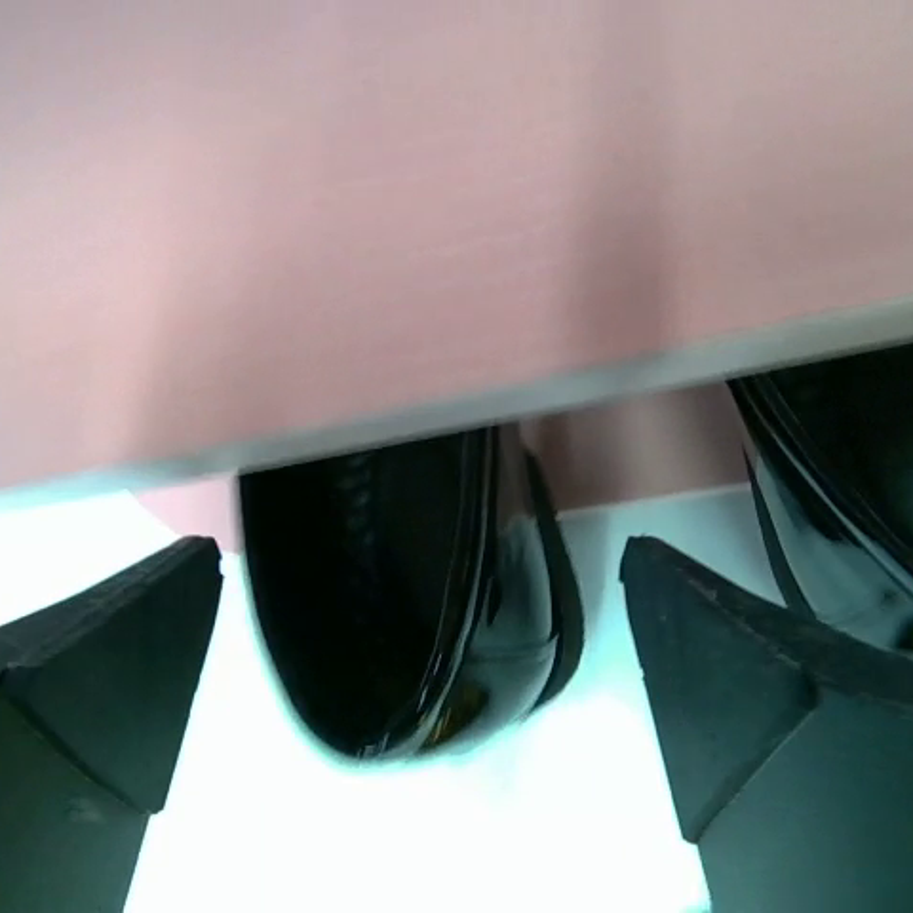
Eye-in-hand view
Distance between end-effector fingertips and the glossy black shoe located at (x=415, y=590)? 0.023 meters
